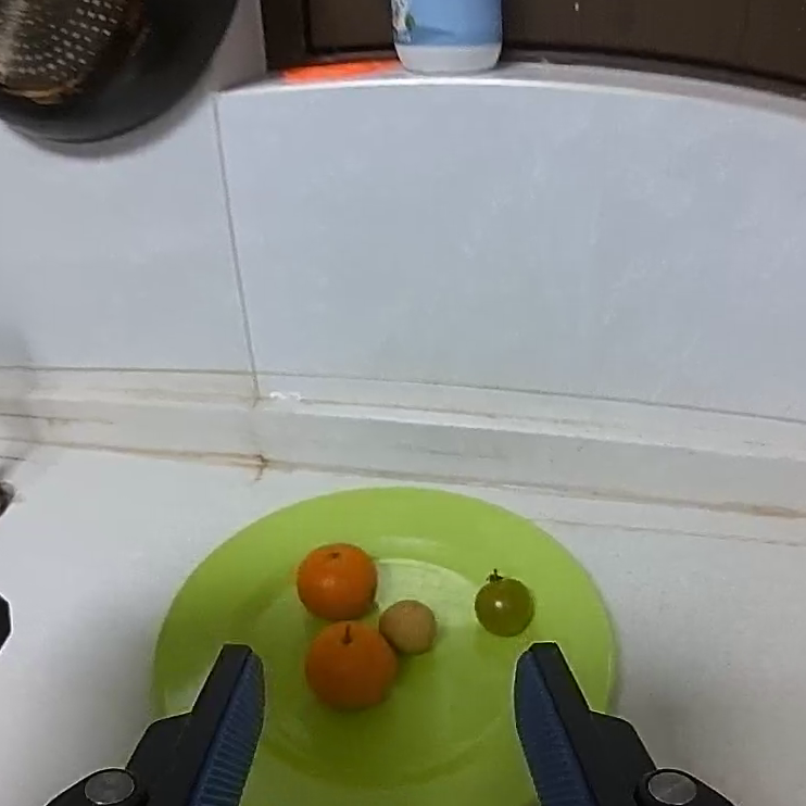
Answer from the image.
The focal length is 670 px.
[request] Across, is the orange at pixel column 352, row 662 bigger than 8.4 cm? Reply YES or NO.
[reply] NO
